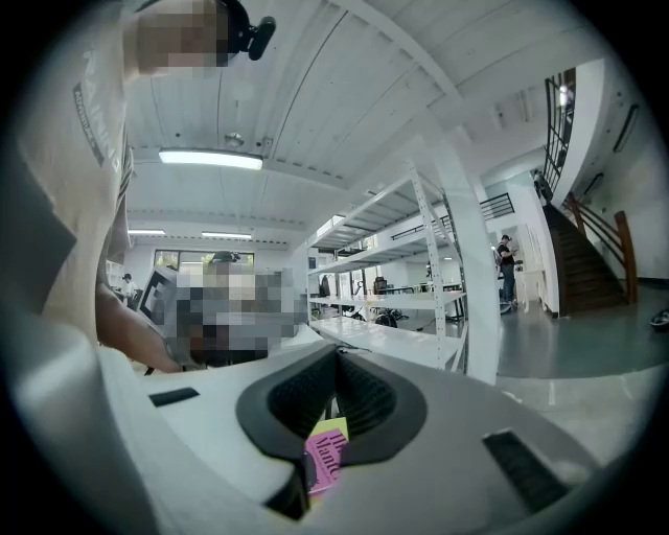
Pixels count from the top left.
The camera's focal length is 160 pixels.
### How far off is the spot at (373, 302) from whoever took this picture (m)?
Approximately 1.232 m.

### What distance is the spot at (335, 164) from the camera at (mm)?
Approximately 2108 mm.

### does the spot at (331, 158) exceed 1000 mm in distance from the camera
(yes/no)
Yes.

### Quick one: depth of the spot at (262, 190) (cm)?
Approximately 253.1 cm.

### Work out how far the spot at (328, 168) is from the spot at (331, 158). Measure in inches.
Approximately 9.0 in.

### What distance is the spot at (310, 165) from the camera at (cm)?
Approximately 208.9 cm.

